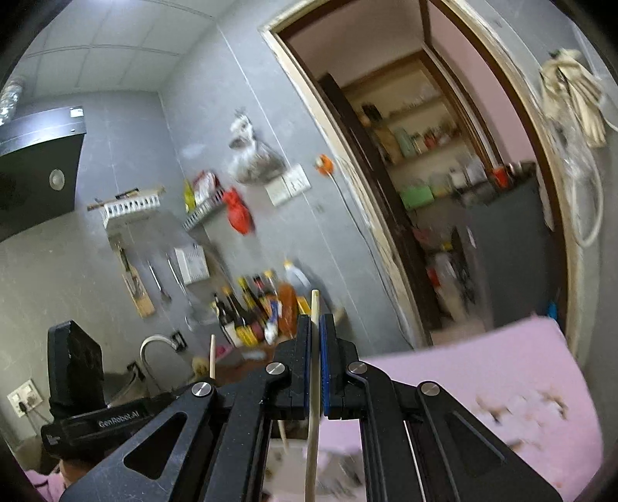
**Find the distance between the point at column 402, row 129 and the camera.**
169.8 cm

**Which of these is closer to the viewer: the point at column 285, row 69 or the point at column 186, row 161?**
the point at column 285, row 69

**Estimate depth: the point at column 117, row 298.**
66.1 cm

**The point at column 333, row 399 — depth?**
6.8 cm

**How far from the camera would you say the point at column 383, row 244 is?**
75.8 cm

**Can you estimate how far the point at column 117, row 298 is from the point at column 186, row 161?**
76.0 cm

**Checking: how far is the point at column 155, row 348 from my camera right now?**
72.4 cm

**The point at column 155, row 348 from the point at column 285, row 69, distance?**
117.4 cm

